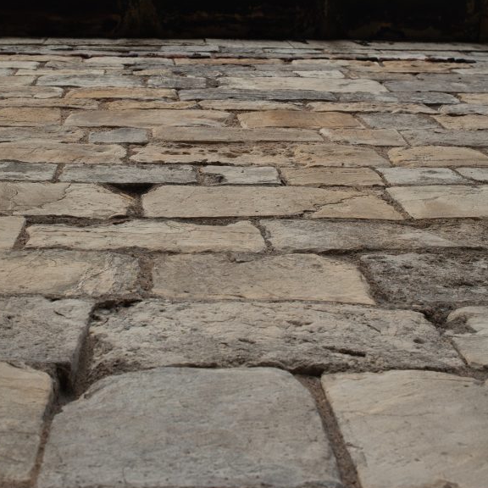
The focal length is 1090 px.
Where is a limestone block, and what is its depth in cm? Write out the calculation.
Location: (267, 338)
Endpoints: (91, 335), (451, 347)
Span in pixels = √((451 - 91)² + (347 - 335)²) = 360 px
True span ≈ 47.0 cm
Depth = focal length · true span / span in pixels = 1090 · 47.0 / 360 = 142.3 cm
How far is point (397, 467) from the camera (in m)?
1.195
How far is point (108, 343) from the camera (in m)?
1.409
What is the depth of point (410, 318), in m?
1.485
